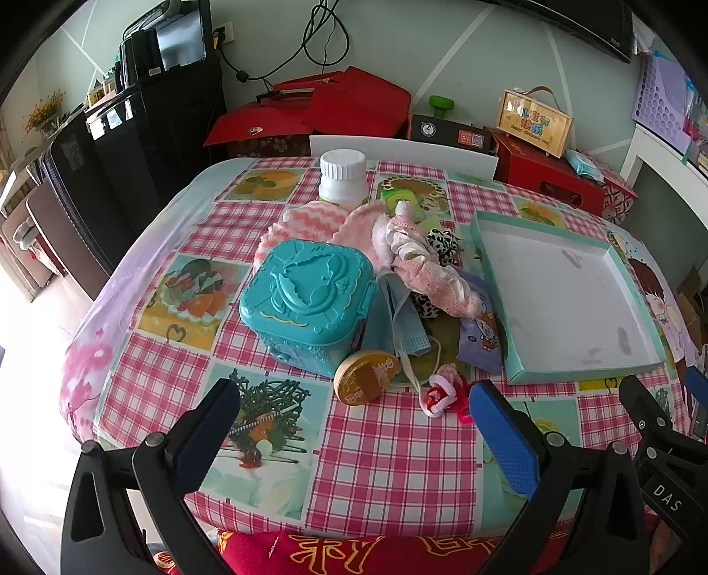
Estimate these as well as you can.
### What is the range offset of the spot at pixel <294, 183> behind the spot at pixel <319, 204>?
13.5 centimeters.

### distance from camera to the spot at pixel <168, 313>?
25.9 centimeters.

### Which would the camera see as farther away: the spot at pixel <531, 284> or the spot at pixel <429, 91>?
The spot at pixel <429, 91>.

### Estimate the distance from the camera to the spot at pixel <253, 253>.
32.0 centimeters.

### Could you estimate how far the spot at pixel <341, 123> is from the camera?
48.3 centimeters.

